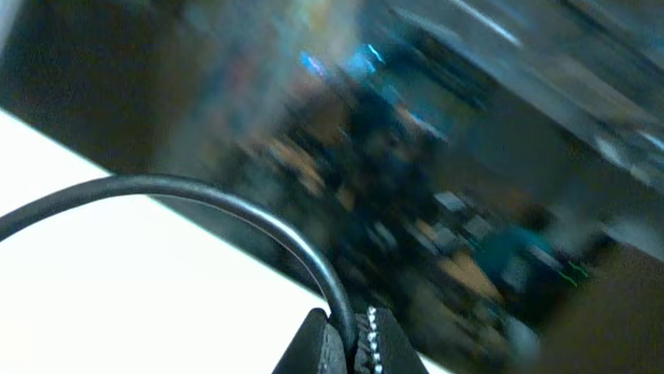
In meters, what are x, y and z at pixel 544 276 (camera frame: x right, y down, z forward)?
(1.454, 0.612, 2.680)

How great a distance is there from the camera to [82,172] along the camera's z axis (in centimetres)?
62.6

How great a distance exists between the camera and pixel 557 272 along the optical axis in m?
2.677

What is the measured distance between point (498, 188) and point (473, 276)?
24.80 inches

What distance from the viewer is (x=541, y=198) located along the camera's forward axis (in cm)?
275.5

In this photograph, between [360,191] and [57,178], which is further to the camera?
[360,191]

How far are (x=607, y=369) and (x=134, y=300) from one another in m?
1.293

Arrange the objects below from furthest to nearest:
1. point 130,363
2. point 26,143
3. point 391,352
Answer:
point 130,363 → point 26,143 → point 391,352

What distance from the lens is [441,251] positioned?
269.2cm

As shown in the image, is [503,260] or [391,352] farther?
[503,260]

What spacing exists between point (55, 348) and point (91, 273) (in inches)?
5.91

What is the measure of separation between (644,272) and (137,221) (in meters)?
1.426

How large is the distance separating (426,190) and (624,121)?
149.3cm

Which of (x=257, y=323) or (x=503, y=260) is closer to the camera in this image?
(x=257, y=323)

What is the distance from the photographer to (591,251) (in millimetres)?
2788

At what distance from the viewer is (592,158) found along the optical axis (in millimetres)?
2748

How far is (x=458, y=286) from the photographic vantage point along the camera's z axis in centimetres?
271.0

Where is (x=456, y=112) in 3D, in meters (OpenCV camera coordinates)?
(0.844, -0.505, 2.699)

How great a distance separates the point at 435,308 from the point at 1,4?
8.690 feet

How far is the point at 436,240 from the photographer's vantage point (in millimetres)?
2688

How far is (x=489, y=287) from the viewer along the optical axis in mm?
2696

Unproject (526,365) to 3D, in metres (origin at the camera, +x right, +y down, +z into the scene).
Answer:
(0.723, 0.664, 1.450)

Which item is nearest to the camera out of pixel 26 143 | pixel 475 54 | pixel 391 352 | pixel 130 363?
pixel 391 352
